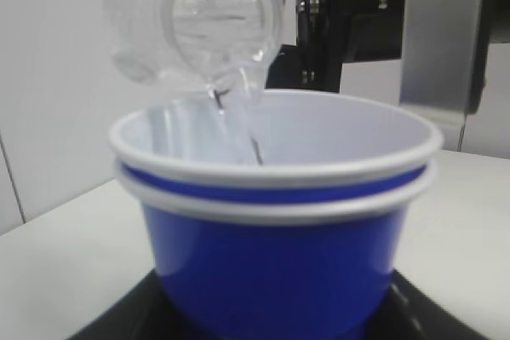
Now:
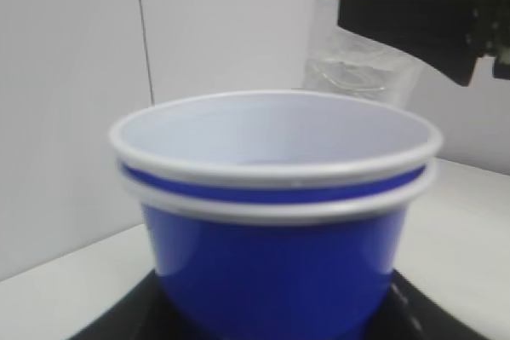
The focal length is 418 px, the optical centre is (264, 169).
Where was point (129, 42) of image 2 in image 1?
out of view
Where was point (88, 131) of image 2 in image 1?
out of view
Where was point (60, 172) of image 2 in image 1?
out of view
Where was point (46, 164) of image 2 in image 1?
out of view
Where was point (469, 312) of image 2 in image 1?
hidden
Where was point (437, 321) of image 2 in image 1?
on the gripper
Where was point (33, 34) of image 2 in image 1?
out of view
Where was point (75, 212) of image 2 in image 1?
out of view
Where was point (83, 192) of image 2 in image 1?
out of view
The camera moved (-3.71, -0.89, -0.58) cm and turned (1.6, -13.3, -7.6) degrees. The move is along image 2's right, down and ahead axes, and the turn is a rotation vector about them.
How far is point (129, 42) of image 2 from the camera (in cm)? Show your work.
Same point in image 1: out of view, so can't triangulate
Depth ≈ 38.2 cm
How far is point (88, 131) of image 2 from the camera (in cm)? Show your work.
Same point in image 1: out of view, so can't triangulate
Depth ≈ 37.7 cm
